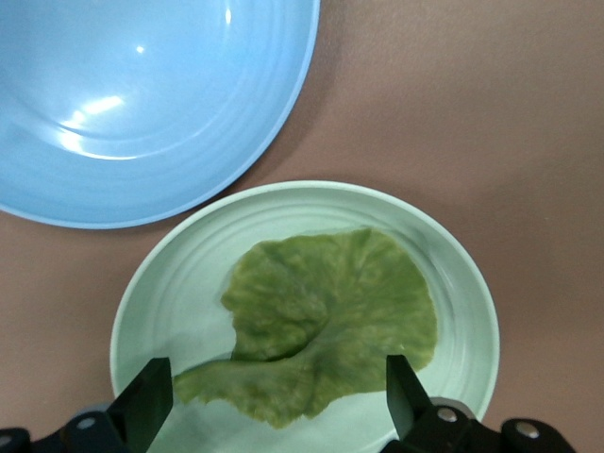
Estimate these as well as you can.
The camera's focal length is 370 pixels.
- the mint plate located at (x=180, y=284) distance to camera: 191 millimeters
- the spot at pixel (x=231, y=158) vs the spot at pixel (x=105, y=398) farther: The spot at pixel (x=105, y=398)
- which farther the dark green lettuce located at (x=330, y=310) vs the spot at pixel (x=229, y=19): The dark green lettuce located at (x=330, y=310)
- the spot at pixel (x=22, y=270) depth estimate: 195 millimeters
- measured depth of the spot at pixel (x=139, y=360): 190 millimeters
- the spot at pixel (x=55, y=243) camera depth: 193 millimeters
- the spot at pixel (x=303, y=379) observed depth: 193 millimeters
